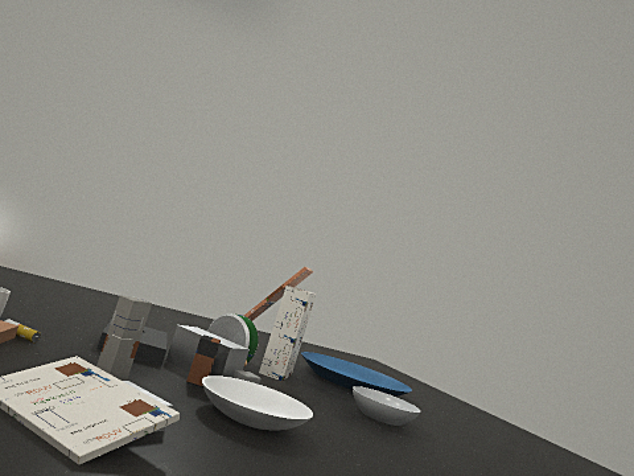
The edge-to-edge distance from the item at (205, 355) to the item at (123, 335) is 122 mm.
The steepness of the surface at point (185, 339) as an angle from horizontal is 90°.
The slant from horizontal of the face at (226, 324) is 90°.
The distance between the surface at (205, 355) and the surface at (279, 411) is 122 mm.
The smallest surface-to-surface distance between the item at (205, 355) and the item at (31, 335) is 188 mm.
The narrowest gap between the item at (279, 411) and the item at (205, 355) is 35 mm.
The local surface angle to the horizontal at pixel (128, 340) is 89°.
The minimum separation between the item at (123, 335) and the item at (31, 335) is 129 mm.
